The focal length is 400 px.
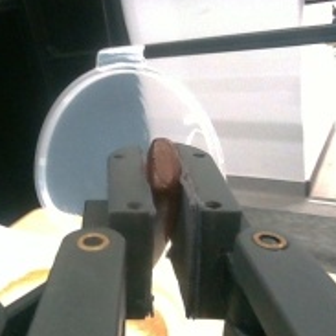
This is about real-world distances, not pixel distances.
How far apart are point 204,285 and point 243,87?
1763 mm

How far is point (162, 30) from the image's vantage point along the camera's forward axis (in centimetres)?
170.5

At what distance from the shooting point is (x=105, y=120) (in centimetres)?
29.4

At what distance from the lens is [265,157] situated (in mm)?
1903

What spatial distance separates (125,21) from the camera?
1730 mm

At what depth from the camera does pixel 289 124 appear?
1779mm

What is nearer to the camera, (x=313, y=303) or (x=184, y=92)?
(x=313, y=303)

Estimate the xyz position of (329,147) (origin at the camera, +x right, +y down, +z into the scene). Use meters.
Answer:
(0.868, -0.112, 2.282)

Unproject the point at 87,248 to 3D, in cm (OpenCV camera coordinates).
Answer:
(-1.4, 1.4, 6.9)

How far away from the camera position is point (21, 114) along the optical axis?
1.47m

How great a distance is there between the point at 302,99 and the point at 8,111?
1177 mm

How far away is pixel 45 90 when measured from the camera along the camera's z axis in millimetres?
1488

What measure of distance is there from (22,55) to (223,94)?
882 mm

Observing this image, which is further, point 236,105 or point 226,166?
point 226,166

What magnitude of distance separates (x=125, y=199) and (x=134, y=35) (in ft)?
5.86

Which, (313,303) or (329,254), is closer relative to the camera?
(313,303)

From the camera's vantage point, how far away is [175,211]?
0.312 feet

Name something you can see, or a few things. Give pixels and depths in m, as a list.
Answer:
- lid (99, 147): 0.298 m
- spoon handle (164, 164): 0.098 m
